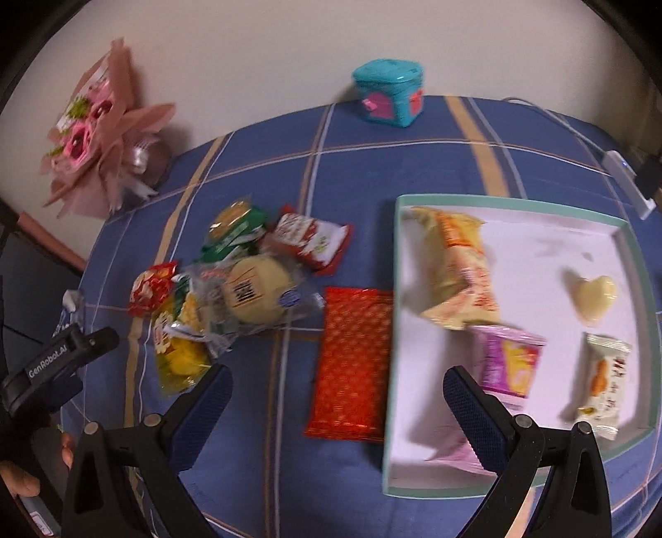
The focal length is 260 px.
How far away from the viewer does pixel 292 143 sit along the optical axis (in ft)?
1.052

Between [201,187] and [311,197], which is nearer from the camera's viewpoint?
[311,197]

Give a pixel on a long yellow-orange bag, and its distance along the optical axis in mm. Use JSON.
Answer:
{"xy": [455, 269], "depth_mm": 155}

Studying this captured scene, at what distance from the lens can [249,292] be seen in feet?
0.599

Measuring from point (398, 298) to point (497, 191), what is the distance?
166mm

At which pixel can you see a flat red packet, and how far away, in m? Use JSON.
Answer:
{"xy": [352, 364], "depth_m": 0.182}

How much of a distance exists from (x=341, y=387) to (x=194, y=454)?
12.7cm

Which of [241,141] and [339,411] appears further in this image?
[241,141]

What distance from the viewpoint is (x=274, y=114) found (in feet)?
1.228

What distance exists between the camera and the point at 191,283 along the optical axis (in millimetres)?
201

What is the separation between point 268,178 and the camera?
298mm

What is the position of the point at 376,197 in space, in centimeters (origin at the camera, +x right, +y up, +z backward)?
(4.2, 9.5, -24.4)

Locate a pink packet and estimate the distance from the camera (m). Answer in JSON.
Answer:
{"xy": [511, 360], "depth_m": 0.127}

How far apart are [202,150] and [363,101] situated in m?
0.335

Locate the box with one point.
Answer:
[633,257]

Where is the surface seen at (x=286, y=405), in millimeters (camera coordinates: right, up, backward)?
(-39, -93, -190)

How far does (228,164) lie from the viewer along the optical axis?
0.346m

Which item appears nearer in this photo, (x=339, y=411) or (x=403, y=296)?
(x=339, y=411)

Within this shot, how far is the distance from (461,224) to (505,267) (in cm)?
6.2

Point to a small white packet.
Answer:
(604, 380)

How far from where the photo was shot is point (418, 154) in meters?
0.254

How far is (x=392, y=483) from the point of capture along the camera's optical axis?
0.452 feet
